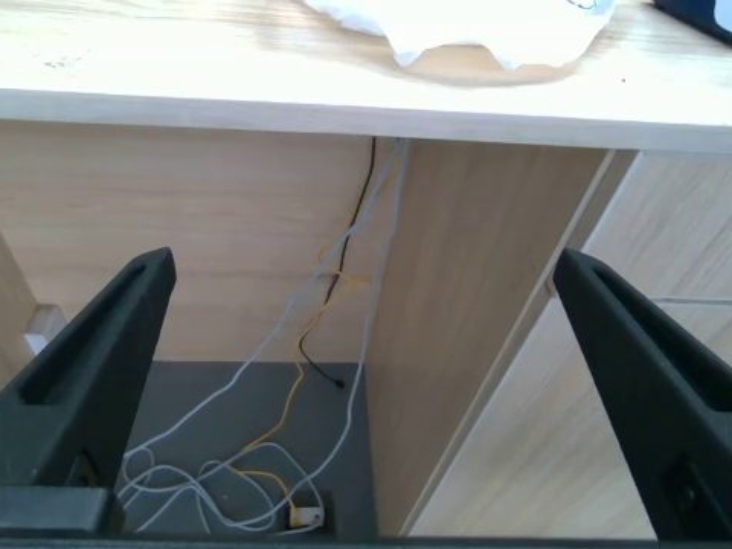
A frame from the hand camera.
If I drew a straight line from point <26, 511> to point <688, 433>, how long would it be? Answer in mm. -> roughly 100 mm
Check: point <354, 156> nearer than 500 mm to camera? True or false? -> false
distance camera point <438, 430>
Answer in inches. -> roughly 25.8 in
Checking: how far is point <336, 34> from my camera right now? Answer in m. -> roughly 0.338 m
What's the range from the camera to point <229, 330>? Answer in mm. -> roughly 1136 mm
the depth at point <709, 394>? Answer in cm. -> roughly 9.6 cm
